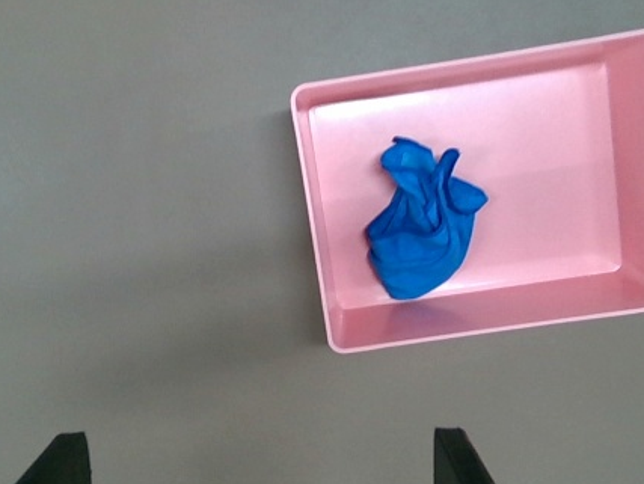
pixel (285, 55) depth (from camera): 58.1 centimeters
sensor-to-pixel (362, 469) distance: 66.2 centimeters
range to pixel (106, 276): 62.5 centimeters
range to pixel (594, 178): 60.2 centimeters
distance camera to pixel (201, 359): 64.1 centimeters
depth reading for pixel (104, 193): 60.9 centimeters
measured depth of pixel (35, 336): 63.9 centimeters
